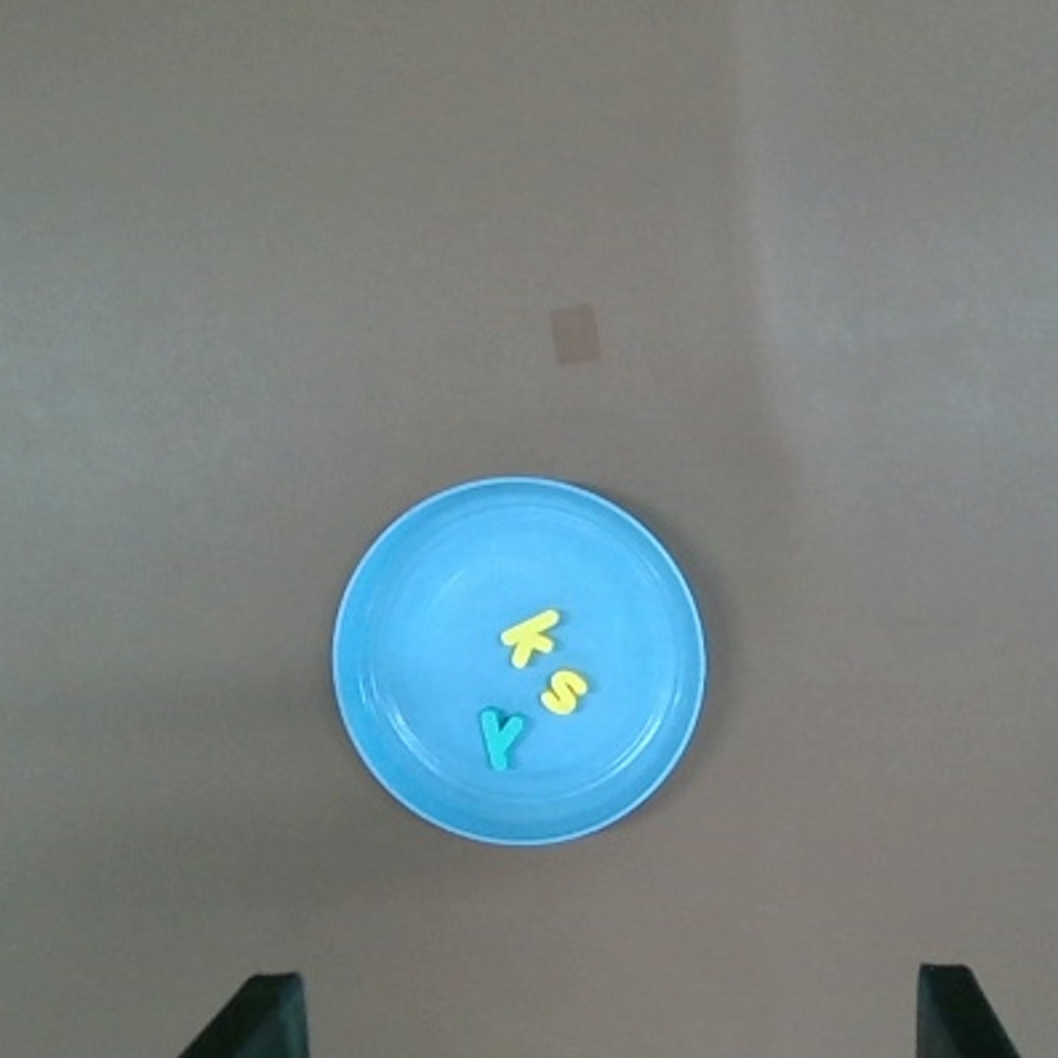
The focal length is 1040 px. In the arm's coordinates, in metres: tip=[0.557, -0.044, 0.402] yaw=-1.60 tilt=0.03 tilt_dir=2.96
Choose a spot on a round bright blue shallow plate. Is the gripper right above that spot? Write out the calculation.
Round bright blue shallow plate: at (494, 552)
Spot straight below the gripper: (668, 626)
Offset right in the picture: about -0.093 m
Offset up in the picture: about 0.041 m
Picture right, in the arm's axes = (cos(yaw), sin(yaw)) = (cos(-1.60), sin(-1.60)) = (-0.029, -1.000)
Picture up, in the arm's axes = (-sin(yaw), cos(yaw)) = (1.000, -0.029)
Move = offset right * picture right + offset up * picture up = -0.093 * (-0.029, -1.000) + 0.041 * (1.000, -0.029) = (0.044, 0.092) m
Target = tip + move = (0.557, -0.044) + (0.044, 0.092) = (0.601, 0.048) m
Length of the move = sqrt(0.044^2 + 0.092^2) = 0.102 m
Lined up (within 0.02 m)? 0.102 >= 0.02, so no
